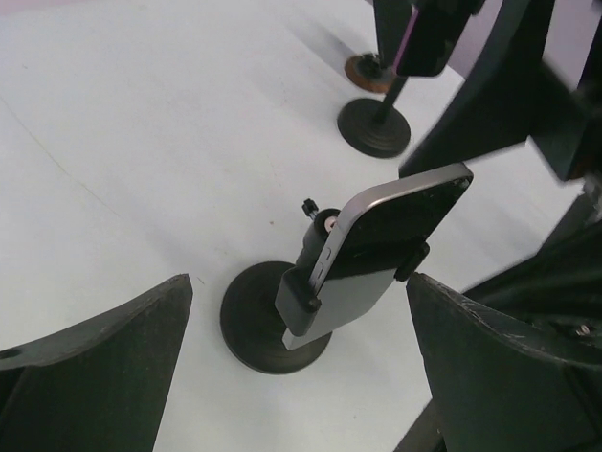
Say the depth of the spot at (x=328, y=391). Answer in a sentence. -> Looking through the camera, the spot at (x=328, y=391) is about 347mm away.
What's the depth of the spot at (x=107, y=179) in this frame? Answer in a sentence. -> The spot at (x=107, y=179) appears at a camera distance of 407mm.
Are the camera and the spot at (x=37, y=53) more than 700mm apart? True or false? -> False.
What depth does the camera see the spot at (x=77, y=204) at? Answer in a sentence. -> By my estimate, the spot at (x=77, y=204) is 383mm from the camera.
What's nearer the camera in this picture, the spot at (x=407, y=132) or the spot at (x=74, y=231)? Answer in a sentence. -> Measured from the camera, the closer of the spot at (x=407, y=132) and the spot at (x=74, y=231) is the spot at (x=74, y=231).
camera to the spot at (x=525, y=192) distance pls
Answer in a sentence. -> In this image, the depth of the spot at (x=525, y=192) is roughly 575mm.
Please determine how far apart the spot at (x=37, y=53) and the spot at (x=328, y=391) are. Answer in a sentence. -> Taking depth into account, the spot at (x=37, y=53) and the spot at (x=328, y=391) are 538mm apart.
